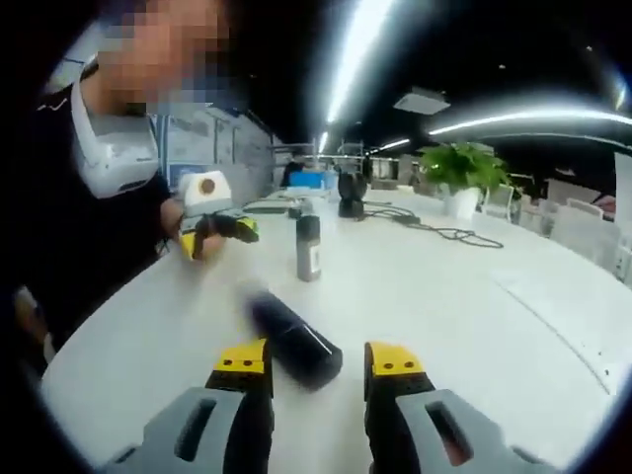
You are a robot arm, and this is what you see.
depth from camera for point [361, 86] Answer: It's about 125.6 in away.
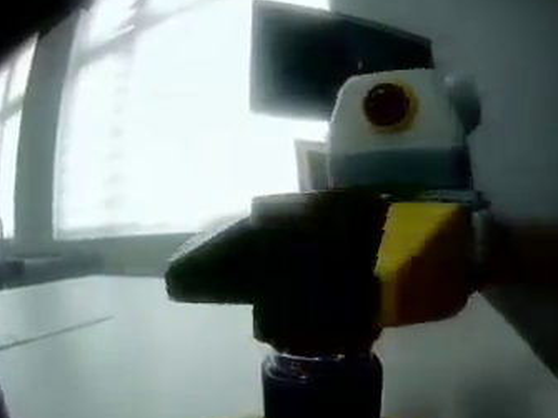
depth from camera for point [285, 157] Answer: It's about 54.8 in away.
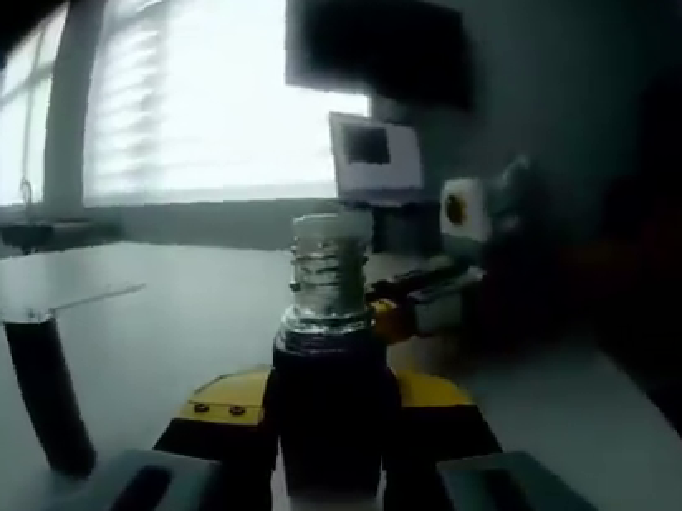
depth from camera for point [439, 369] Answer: It's about 10.0 in away.
